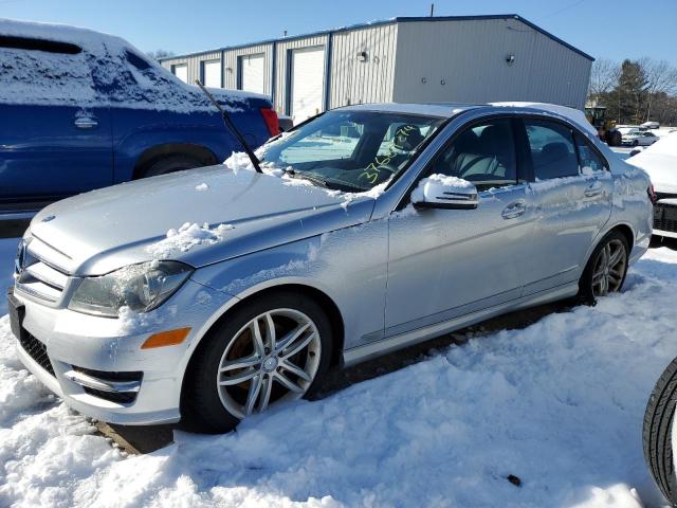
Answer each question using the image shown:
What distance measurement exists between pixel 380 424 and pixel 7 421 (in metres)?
1.75

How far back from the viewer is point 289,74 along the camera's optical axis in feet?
88.2

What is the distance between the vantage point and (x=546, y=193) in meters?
3.67

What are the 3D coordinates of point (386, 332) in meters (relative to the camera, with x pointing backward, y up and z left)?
(-2.96, -0.42, -0.26)

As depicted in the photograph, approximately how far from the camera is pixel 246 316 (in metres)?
2.40

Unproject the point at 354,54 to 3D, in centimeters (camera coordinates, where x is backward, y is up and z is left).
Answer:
(-2342, 848, -70)

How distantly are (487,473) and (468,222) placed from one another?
4.52 feet

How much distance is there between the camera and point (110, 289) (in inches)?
87.8

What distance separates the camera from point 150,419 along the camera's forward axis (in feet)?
7.49

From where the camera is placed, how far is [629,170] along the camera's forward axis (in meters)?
4.45

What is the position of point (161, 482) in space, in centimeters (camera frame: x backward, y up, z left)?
(-218, -90, 70)

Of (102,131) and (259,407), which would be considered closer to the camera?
(259,407)

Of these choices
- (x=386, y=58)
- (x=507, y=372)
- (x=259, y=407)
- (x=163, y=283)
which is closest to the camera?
(x=163, y=283)

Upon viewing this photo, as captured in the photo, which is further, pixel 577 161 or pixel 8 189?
pixel 8 189

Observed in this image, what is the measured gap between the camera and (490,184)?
341 cm

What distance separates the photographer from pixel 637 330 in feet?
12.5

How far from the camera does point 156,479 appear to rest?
7.15ft

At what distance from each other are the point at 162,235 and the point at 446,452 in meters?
1.59

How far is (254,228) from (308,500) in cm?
116

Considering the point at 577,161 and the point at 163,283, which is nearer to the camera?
the point at 163,283

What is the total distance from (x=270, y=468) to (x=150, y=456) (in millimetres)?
506

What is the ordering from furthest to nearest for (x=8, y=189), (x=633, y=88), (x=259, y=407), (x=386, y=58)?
(x=633, y=88) > (x=386, y=58) > (x=8, y=189) > (x=259, y=407)

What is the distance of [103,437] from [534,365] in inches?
93.4
